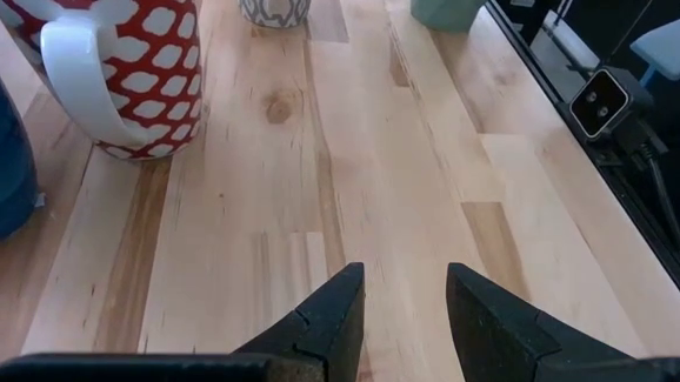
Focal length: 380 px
If the picture loses rows of pixels from its top, does the red-and-white patterned mug at 111,48 outlast the round blue ceramic mug at 17,172?
1. yes
2. no
=> 2.
Starting from the centre of the picture, which direction leads toward the white handle at 72,60, right or left?
1. right
2. left
=> 2.
If the white handle at 72,60 were pushed farther away from the gripper in the camera view, which side of the gripper would it end up on, left or right?
1. left
2. right
=> 1.
Is there more horizontal room between the round blue ceramic mug at 17,172 and the right edge of the photo than between it and the left edge?
1. no
2. yes
=> 2.
